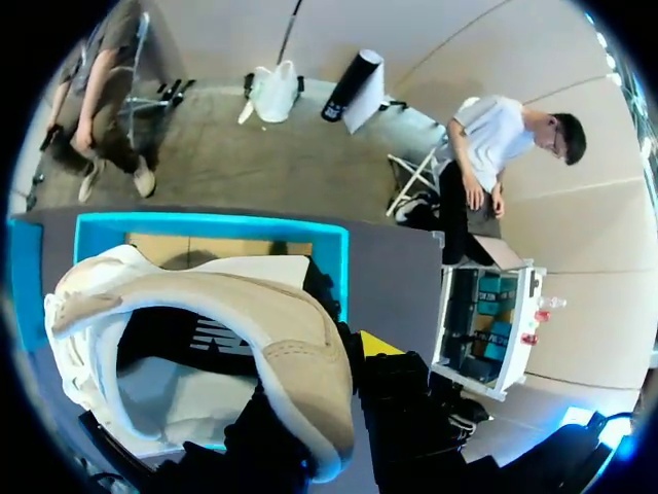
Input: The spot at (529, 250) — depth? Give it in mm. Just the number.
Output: 1438
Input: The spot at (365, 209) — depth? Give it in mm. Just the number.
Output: 1291
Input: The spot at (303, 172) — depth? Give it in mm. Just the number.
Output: 1150
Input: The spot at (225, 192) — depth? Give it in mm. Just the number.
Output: 980
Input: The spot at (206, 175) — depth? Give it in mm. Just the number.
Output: 939
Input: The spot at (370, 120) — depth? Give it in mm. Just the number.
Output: 1366
